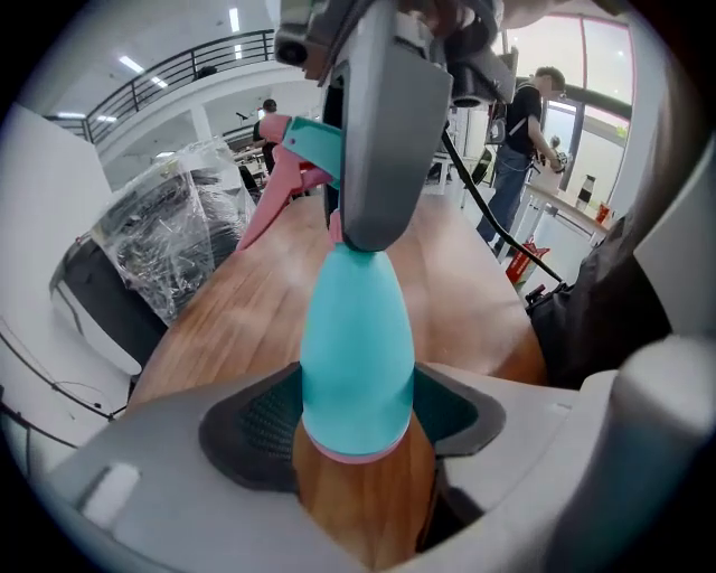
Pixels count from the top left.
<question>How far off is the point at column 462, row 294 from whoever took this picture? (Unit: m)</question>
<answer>0.220 m.</answer>
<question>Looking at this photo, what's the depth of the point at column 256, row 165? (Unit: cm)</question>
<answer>268.4 cm.</answer>
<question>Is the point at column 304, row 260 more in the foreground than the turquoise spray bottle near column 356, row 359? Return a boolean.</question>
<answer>False</answer>
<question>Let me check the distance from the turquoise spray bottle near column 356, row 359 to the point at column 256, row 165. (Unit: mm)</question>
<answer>4078 mm.</answer>
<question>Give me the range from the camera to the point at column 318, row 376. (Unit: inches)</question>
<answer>3.0 in.</answer>
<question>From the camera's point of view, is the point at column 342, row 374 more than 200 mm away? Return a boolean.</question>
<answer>False</answer>
